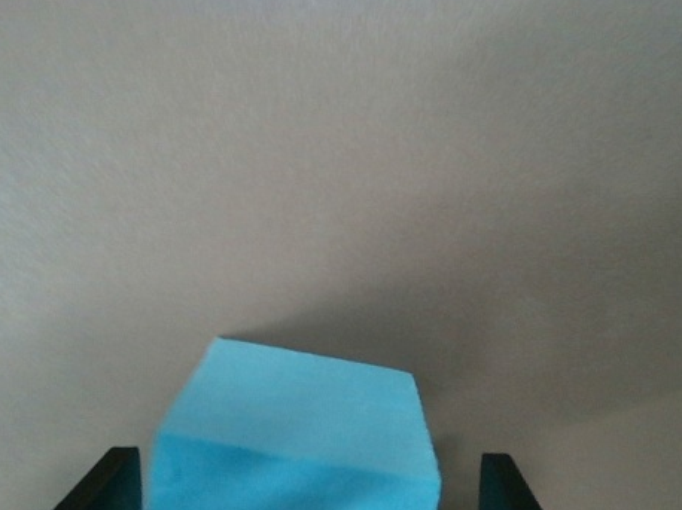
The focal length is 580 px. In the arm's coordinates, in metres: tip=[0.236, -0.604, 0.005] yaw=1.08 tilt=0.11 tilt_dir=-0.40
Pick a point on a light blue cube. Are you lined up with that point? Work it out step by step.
Light blue cube: pixel (289, 488)
Going straight down, the gripper lands at: (311, 481)
Gap right in the picture ≈ -0.002 m
Gap up in the picture ≈ 0.025 m
Picture right, in the arm's axes = (cos(yaw), sin(yaw)) = (cos(1.08), sin(1.08)) = (0.471, 0.882)
Picture up, in the arm's axes = (-sin(yaw), cos(yaw)) = (-0.882, 0.471)
Move = gap right × picture right + gap up × picture up = -0.002 × (0.471, 0.882) + 0.025 × (-0.882, 0.471) = (-0.023, 0.010) m
Goal = tip + move = (0.236, -0.604) + (-0.023, 0.010) = (0.213, -0.594) m
Length of the move = √((-0.023)² + 0.010²) = 0.025 m
Lined up (within 0.02 m)? 0.025 ≥ 0.02, so no
